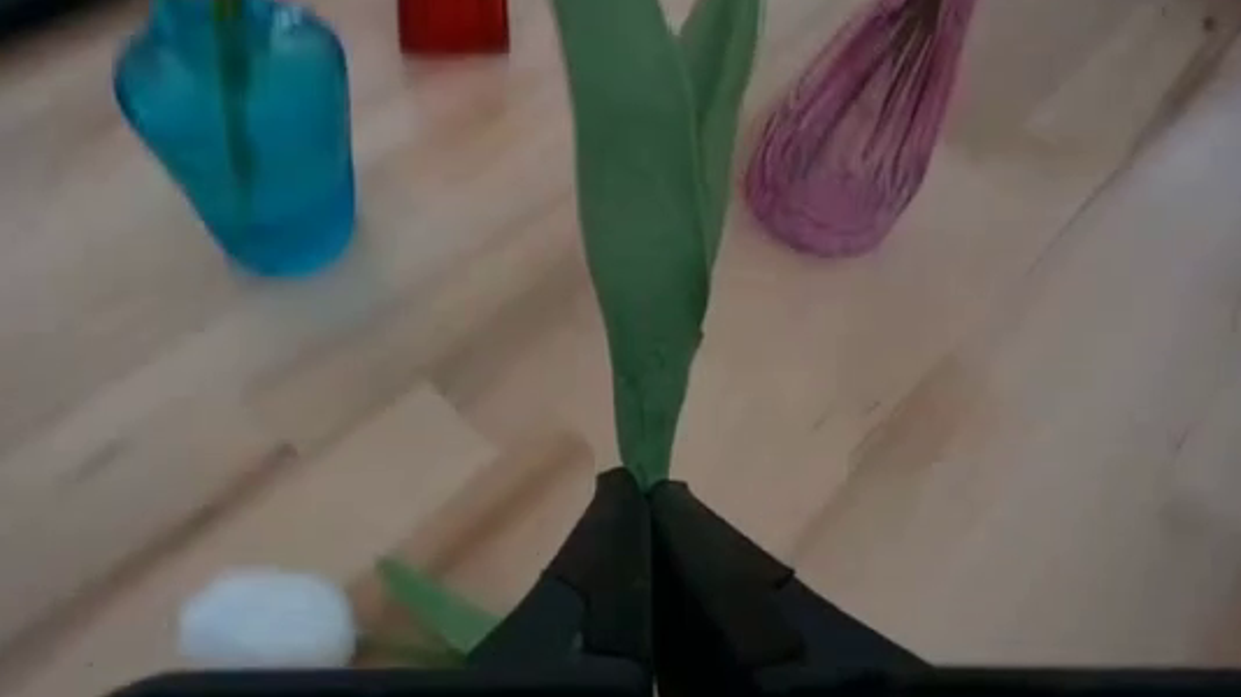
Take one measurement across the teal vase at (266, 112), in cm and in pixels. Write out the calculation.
Physical size ≈ 6.8 cm
Edge pixels: (175, 180), (343, 56)
Apparent size = √((343 − 175)² + (180 − 56)²) = 209 px
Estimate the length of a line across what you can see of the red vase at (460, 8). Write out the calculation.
Physical size ≈ 4.8 cm
Edge pixels: (398, 8), (505, 8)
Apparent size = 505 − 398 = 107 px
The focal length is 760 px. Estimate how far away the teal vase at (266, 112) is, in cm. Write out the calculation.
Distance = focal length × physical size / apparent size = 760 × 6.8 / 209 = 24.7 cm
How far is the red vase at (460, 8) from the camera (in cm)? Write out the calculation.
Distance = focal length × physical size / apparent size = 760 × 4.8 / 107 = 34.1 cm
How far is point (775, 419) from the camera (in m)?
0.284
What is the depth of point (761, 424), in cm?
28.3
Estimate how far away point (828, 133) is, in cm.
28.5
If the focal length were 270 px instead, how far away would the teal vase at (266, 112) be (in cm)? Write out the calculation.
Distance = focal length × physical size / apparent size = 270 × 6.8 / 209 = 8.8 cm
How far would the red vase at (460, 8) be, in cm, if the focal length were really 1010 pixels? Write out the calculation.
Distance = focal length × physical size / apparent size = 1010 × 4.8 / 107 = 45.3 cm
